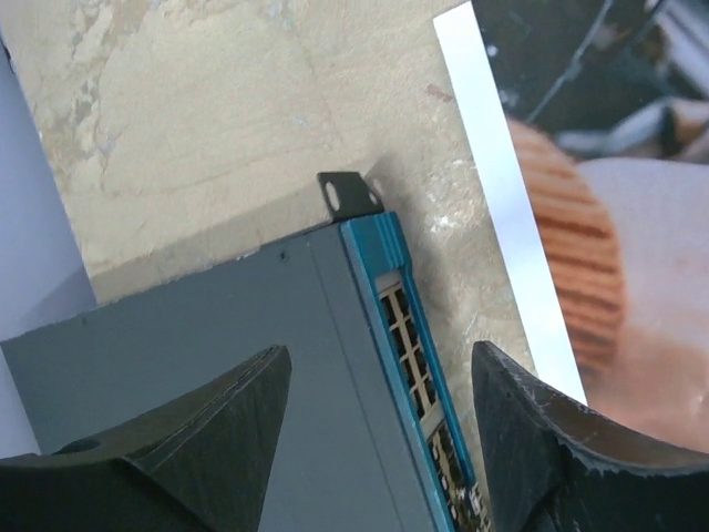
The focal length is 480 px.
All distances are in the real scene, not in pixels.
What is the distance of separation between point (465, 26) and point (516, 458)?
0.165 metres

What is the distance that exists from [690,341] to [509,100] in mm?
114

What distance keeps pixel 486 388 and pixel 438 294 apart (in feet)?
0.323

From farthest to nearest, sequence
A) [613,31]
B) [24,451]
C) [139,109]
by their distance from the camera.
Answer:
[24,451] > [139,109] > [613,31]

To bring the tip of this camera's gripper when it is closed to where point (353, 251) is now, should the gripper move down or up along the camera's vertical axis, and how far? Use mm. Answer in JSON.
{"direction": "up", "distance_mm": 32}

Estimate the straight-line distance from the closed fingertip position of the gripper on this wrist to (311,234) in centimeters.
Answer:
6.4

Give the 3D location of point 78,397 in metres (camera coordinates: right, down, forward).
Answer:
(-0.167, 0.080, 0.306)

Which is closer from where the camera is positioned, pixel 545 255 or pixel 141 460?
pixel 141 460

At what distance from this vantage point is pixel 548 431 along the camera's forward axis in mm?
75

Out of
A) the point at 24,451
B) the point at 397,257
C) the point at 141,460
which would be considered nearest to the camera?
the point at 141,460

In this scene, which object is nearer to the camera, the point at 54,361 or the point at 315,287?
the point at 315,287

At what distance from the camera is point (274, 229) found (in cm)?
25.9

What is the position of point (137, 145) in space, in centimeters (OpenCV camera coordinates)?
(-12.9, -7.2, 30.1)

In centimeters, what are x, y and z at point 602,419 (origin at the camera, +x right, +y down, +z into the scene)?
(4.5, 2.8, 8.1)

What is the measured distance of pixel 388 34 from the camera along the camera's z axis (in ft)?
0.673

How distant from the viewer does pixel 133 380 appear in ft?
0.898

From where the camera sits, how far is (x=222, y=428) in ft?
0.308

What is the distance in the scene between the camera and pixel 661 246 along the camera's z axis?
161 mm

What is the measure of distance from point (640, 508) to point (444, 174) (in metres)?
0.170

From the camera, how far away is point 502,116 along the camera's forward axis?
0.184m

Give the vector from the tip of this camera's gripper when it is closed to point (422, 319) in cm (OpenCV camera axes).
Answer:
(2.3, -0.2, 7.0)

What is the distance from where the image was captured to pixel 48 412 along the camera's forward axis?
32.7cm

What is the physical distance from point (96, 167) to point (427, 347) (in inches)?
9.71

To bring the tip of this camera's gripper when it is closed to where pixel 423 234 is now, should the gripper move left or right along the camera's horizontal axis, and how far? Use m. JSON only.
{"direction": "right", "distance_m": 0.023}

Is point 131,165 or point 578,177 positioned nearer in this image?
point 578,177

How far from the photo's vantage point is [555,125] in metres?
0.173

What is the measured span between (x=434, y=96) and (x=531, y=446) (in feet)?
0.518
